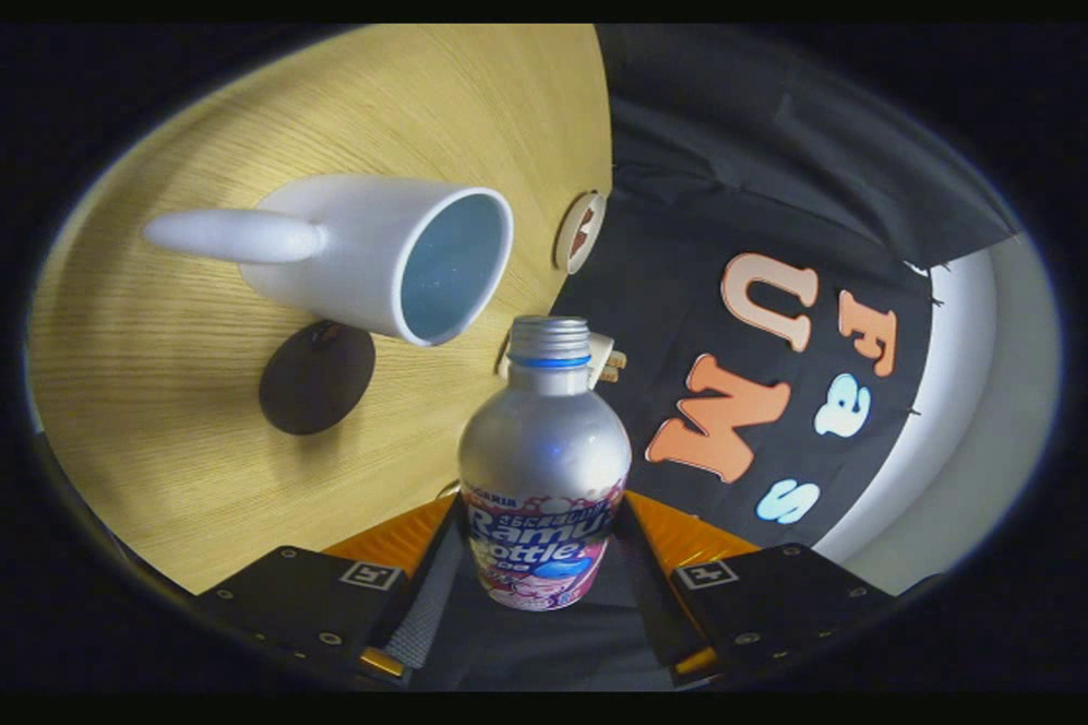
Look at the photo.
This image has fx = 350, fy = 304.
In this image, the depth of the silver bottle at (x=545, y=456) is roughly 10.5 cm.
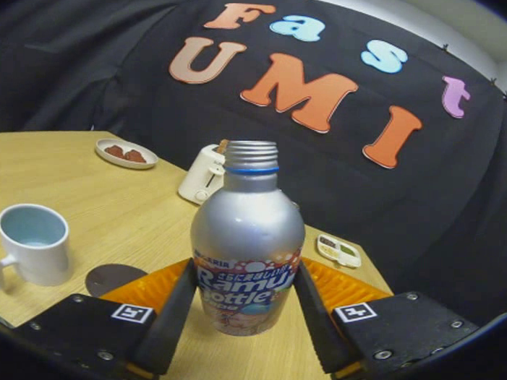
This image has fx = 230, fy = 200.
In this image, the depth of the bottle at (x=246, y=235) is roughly 10.6 cm.
